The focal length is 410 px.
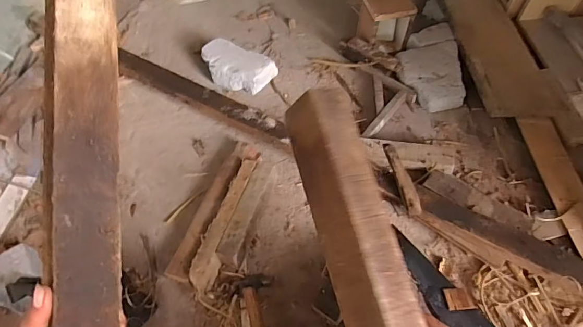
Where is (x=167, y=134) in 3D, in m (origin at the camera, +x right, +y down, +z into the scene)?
(-0.337, -0.079, 1.108)

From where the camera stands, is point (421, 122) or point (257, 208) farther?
point (421, 122)

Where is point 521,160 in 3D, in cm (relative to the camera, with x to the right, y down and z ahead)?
(57.7, -0.8, 102.4)

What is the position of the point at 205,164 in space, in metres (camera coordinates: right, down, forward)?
(-0.220, 0.003, 1.043)

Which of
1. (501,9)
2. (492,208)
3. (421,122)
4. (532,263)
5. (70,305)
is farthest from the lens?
(501,9)

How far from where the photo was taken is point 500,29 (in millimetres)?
1230

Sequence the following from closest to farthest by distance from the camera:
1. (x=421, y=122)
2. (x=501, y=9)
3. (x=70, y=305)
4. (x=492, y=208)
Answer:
1. (x=70, y=305)
2. (x=492, y=208)
3. (x=421, y=122)
4. (x=501, y=9)

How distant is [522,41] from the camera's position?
3.892 ft

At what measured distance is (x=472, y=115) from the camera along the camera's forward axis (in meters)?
1.112

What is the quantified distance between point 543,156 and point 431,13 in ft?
1.904

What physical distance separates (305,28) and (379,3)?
0.933 feet

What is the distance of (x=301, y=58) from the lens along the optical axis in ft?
4.119

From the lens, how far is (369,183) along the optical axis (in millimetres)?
413

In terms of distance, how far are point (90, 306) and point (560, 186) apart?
101.2cm

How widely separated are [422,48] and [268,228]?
68.6 centimetres

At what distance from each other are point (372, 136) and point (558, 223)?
0.460 meters

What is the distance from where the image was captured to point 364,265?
37.6cm

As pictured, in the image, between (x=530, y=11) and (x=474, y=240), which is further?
(x=530, y=11)

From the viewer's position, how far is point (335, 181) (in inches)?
15.70

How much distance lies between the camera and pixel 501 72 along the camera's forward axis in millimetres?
1166

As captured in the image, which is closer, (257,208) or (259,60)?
(257,208)

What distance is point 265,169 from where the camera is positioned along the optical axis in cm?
95.2

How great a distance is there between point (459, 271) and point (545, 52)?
0.765 m
